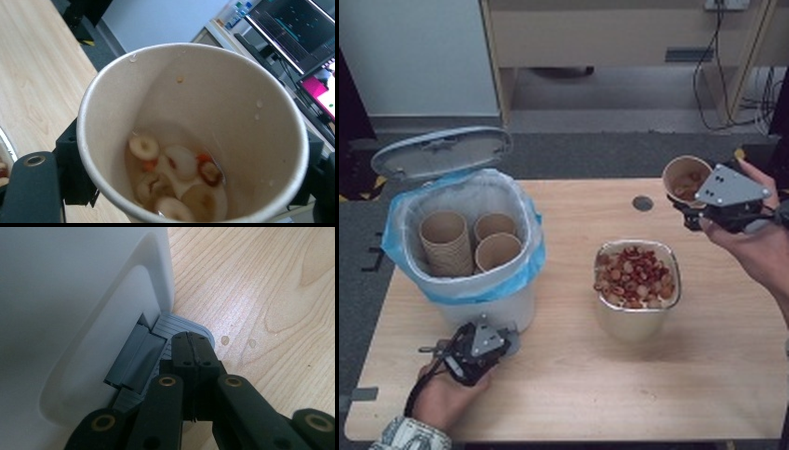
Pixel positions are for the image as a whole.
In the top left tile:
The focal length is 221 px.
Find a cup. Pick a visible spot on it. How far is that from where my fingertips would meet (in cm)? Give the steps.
Where the fingertips would meet: at (176, 114), depth ~ 11.2 cm
Cup: at (228, 96), depth ~ 10.0 cm
Ahead = object depth - fingertip depth = 10.0 - 11.2 = -1.2 cm
Right of the fingertips ~ 2.3 cm
Down from the fingertips ~ -0.9 cm
Total distance = sqrt(ahead**2 + right**2 + down**2) = sqrt((-1.2)**2 + 2.3**2 + (-0.9)**2) = 2.7 cm
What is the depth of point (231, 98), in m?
0.099
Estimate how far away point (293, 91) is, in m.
1.571
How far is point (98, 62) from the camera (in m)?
1.623
